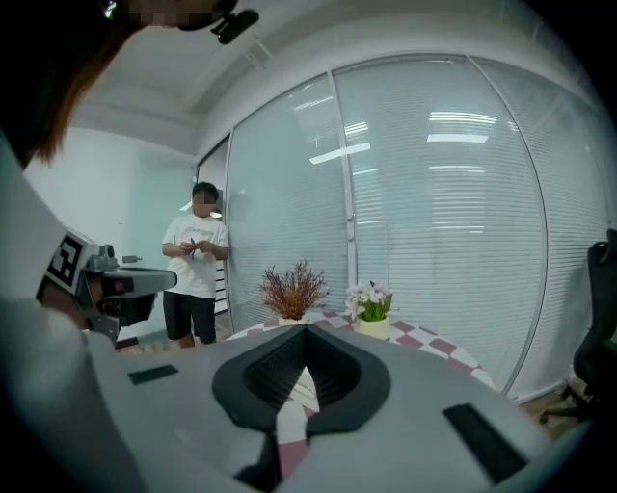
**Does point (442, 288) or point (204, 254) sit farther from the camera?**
Farther: point (204, 254)

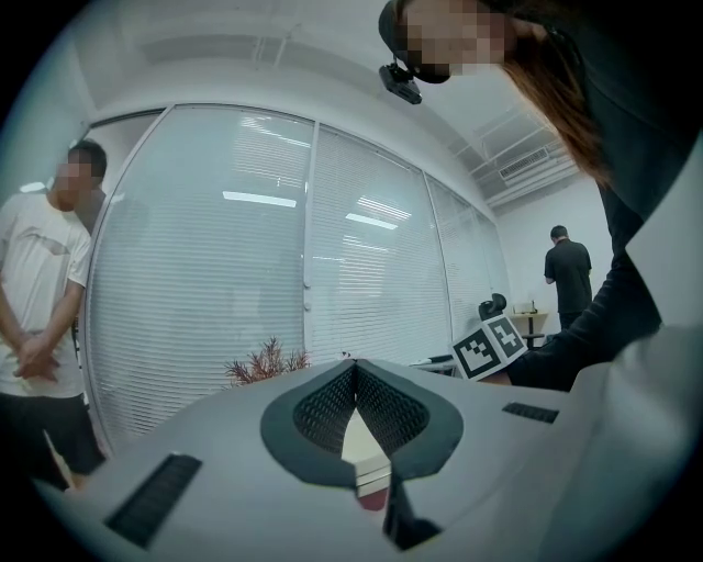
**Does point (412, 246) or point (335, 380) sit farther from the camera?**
Farther: point (412, 246)

